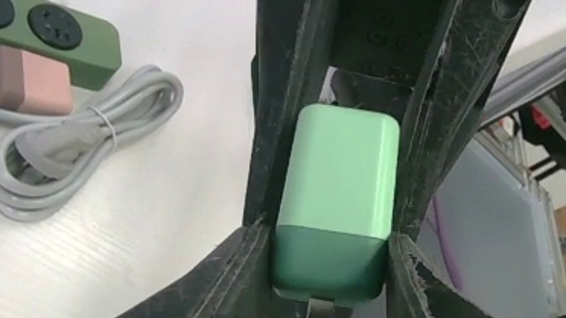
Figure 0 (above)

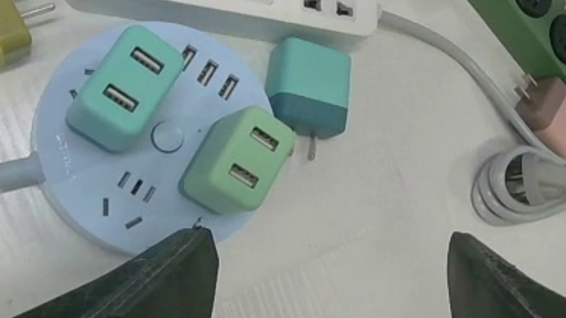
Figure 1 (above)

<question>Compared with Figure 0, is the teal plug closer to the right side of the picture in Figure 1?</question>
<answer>no</answer>
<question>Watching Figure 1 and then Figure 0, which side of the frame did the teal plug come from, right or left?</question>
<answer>left</answer>
